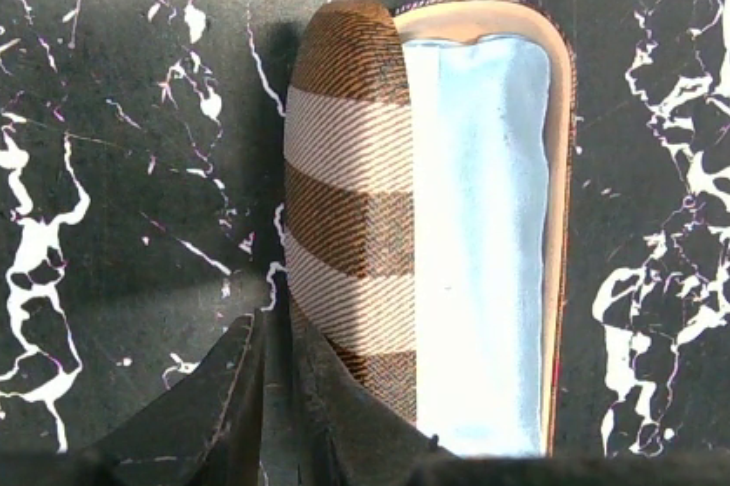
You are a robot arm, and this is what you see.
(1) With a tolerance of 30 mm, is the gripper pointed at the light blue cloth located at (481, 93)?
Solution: Nope.
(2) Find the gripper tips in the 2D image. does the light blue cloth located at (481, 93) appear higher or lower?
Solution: Higher.
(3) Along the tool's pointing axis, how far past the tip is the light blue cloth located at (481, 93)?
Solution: About 0.070 m.
